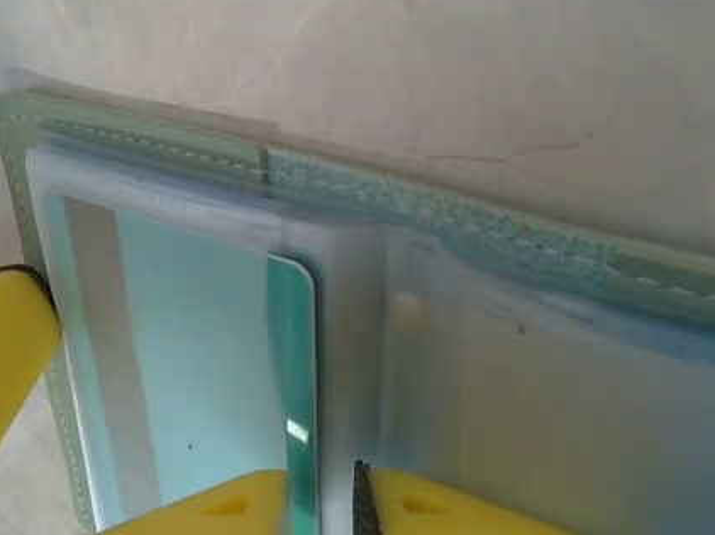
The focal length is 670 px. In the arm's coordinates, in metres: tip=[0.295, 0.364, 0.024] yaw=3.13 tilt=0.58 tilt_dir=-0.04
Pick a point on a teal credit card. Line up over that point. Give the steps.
Teal credit card: at (292, 354)
Going straight down, the gripper lands at: (333, 493)
Error right in the image ≈ -0.007 m
Error up in the image ≈ 0.021 m
Image right, in the arm's axes = (cos(yaw), sin(yaw)) = (cos(3.13), sin(3.13)) = (-1.000, 0.012)
Image up, in the arm's axes = (-sin(yaw), cos(yaw)) = (-0.012, -1.000)
Move = error right * image right + error up * image up = -0.007 * (-1.000, 0.012) + 0.021 * (-0.012, -1.000) = (0.007, -0.021) m
New position = tip + move = (0.295, 0.364) + (0.007, -0.021) = (0.302, 0.343) m
Length of the move = sqrt(0.007^2 + (-0.021)^2) = 0.022 m
Lined up to begin with (within 0.02 m)? 0.022 >= 0.02, so no
